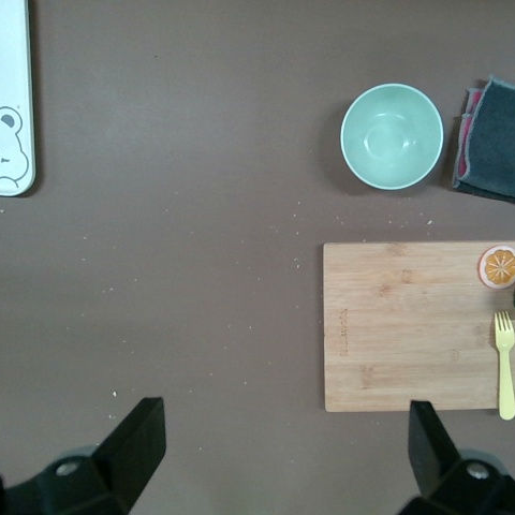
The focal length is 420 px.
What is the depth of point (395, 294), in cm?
55.2
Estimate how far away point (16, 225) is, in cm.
55.0
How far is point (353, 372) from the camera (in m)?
0.57
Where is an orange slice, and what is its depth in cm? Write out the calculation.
Pixel: (500, 265)
Edges: (500, 246), (500, 288)
Size in the image = 288 - 246 = 42 px
Real size ≈ 5.6 cm
Distance = focal length * real size / size in the image = 420 * 5.6 / 42 = 56.0 cm
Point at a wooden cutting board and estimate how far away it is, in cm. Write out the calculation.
Pixel: (409, 306)
Edges: (447, 243), (449, 409)
Size in the image = sqrt((449 - 447)^2 + (409 - 243)^2) = 166 px
Real size ≈ 23.5 cm
Distance = focal length * real size / size in the image = 420 * 23.5 / 166 = 59.5 cm
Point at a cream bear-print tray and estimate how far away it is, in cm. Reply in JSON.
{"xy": [1, 67], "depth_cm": 51.6}
